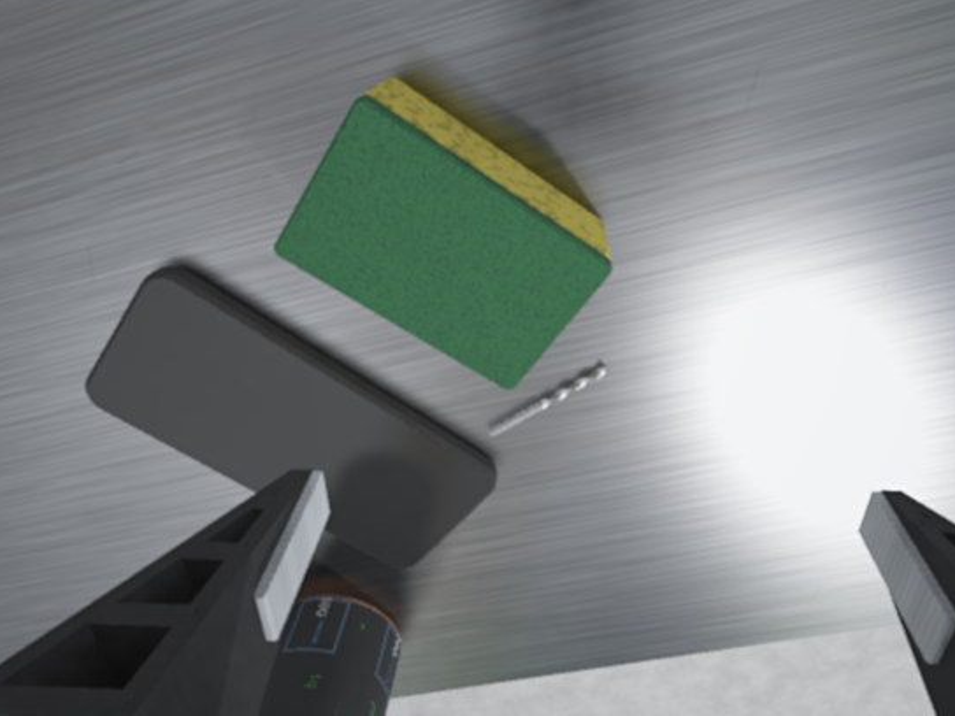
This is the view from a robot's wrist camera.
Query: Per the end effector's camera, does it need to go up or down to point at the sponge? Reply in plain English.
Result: Needs to go up.
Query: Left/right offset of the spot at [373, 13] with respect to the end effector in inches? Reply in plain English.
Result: For the spot at [373, 13]: 2.5 inches left.
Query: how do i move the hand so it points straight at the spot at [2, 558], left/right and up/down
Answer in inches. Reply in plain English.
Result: About 10.8 inches left and 6.8 inches down.
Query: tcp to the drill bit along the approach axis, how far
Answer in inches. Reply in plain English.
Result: Roughly 5.0 inches.
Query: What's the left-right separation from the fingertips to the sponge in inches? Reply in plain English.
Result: 1.6 inches left.
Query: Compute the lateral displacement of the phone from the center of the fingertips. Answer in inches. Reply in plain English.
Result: Should be 4.6 inches left.
